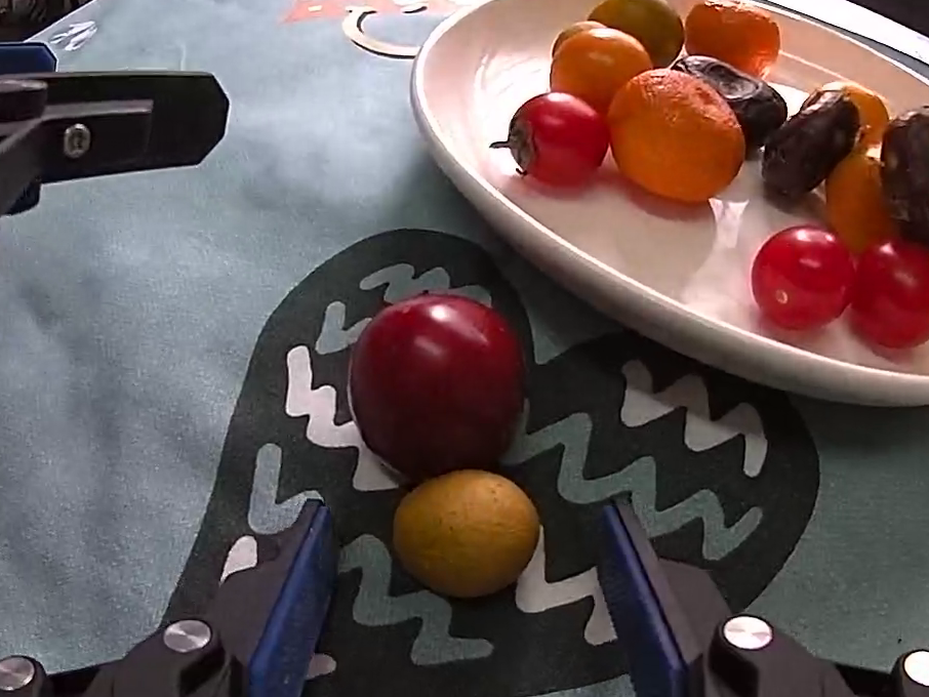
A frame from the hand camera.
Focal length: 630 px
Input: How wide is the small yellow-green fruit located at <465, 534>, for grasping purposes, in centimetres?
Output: About 2.8 cm
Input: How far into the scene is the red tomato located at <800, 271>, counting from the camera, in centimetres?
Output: About 14.2 cm
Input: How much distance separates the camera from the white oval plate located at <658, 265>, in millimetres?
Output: About 174 mm
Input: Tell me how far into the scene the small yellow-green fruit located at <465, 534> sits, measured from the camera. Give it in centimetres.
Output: About 11.1 cm
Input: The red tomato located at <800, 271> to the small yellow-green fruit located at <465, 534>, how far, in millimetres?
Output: About 104 mm
